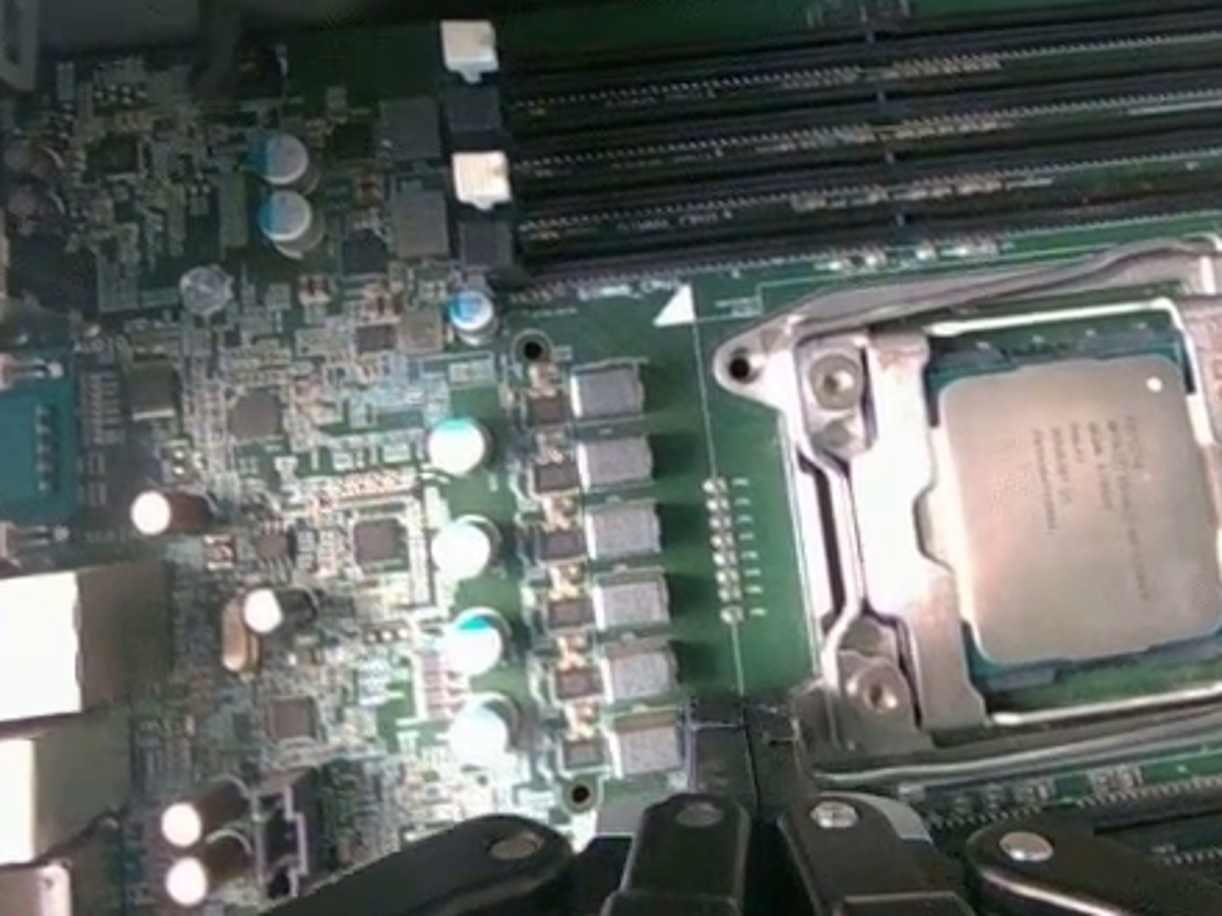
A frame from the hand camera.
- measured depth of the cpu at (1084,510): 163 millimeters
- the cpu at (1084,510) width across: 44 millimeters
